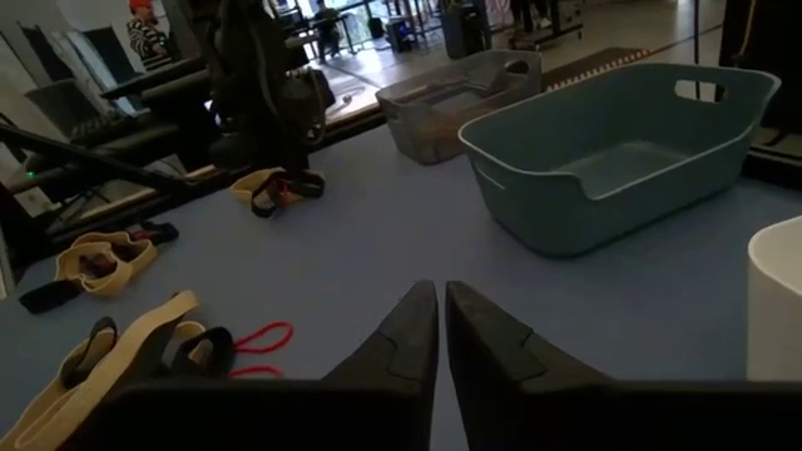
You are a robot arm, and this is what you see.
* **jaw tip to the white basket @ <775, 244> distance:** 14 centimetres
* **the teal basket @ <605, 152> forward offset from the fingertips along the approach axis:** 31 centimetres
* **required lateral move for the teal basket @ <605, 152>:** right
